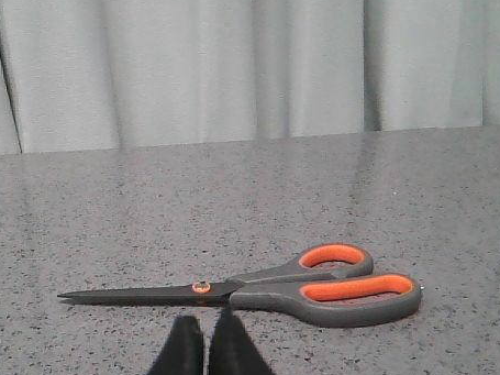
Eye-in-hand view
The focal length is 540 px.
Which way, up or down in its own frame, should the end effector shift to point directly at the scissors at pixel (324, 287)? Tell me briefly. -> Shift down.
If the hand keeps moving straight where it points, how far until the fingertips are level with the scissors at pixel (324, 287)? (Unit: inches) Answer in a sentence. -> Measured along the approach axis, the fingertips are short of the scissors at pixel (324, 287) by 7 inches.
